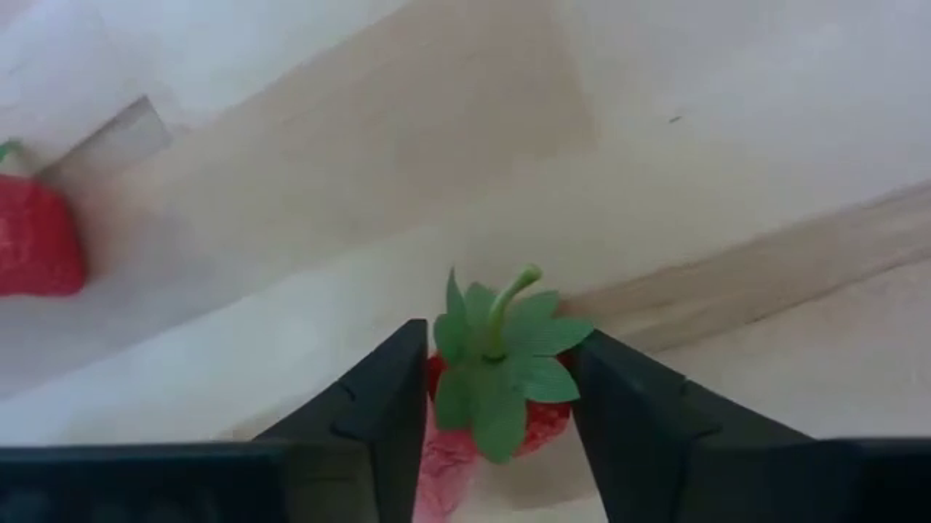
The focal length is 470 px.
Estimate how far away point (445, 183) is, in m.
0.114
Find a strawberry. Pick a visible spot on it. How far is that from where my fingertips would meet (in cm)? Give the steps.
Where the fingertips would meet: at (511, 343), depth ≈ 10.9 cm
Strawberry: at (44, 270), depth ≈ 12.8 cm
Ahead = object depth − fingertip depth = 12.8 − 10.9 = 1.9 cm
Right of the fingertips ≈ -12.6 cm
Down from the fingertips ≈ -1.6 cm
Straight-line distance = √(ahead² + right² + down²) = √(1.9² + (-12.6)² + (-1.6)²) = 12.8 cm
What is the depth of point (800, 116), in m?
0.094
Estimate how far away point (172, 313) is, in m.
0.146
